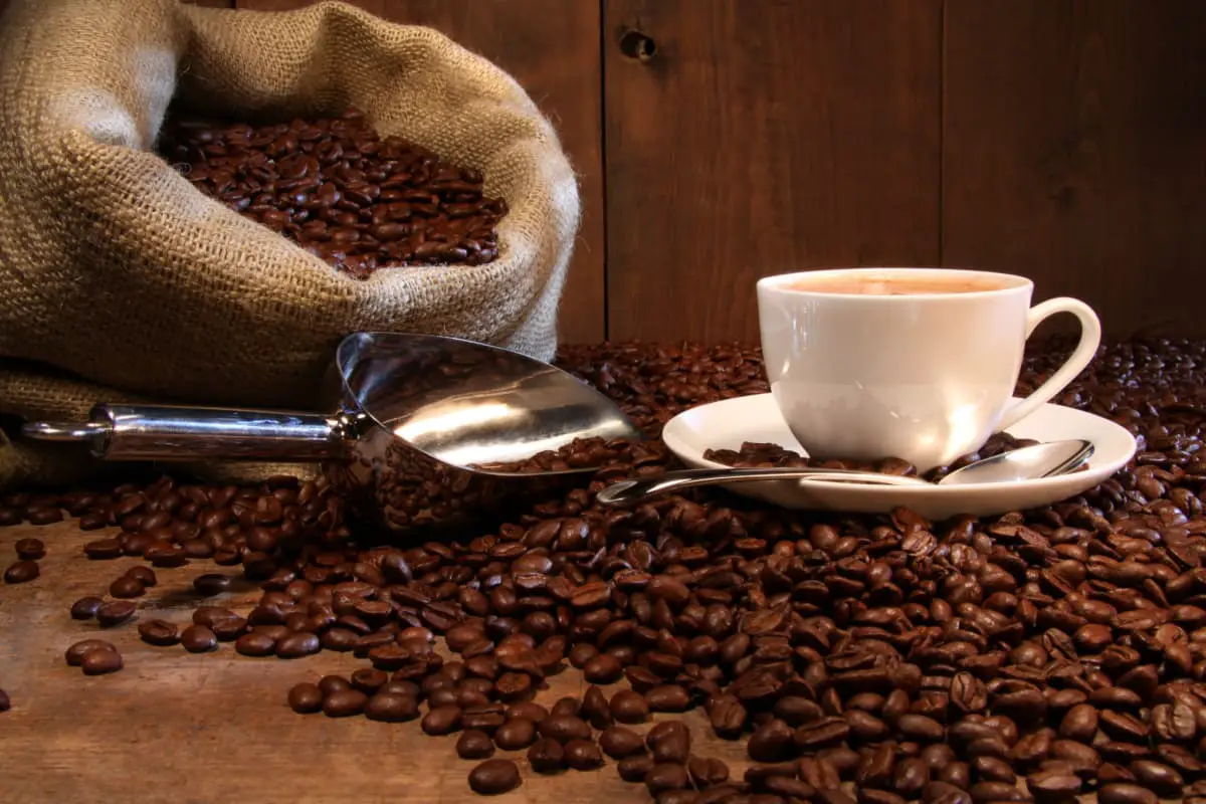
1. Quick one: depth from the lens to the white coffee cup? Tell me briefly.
Looks like 0.584 meters.
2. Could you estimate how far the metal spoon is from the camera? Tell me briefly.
Close to 0.593 meters.
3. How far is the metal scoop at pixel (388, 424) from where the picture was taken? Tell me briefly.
Looks like 0.649 meters.
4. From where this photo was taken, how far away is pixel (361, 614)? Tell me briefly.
It's roughly 0.554 meters from the lens.
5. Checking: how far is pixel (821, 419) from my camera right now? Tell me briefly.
About 0.607 meters from the camera.
